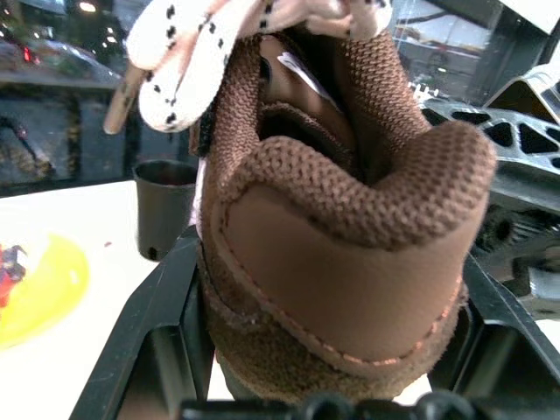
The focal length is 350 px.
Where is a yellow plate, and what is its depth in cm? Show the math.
Location: (51, 289)
Edges: (15, 285), (70, 312)
Size in pixels = sqrt((70 - 15)^2 + (312 - 285)^2) = 61 px
True size ≈ 5.5 cm
Distance from the camera = focal length * true size / size in pixels = 350 * 5.5 / 61 = 31.6 cm
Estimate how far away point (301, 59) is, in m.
0.070
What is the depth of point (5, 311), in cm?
29.3
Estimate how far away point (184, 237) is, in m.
0.083
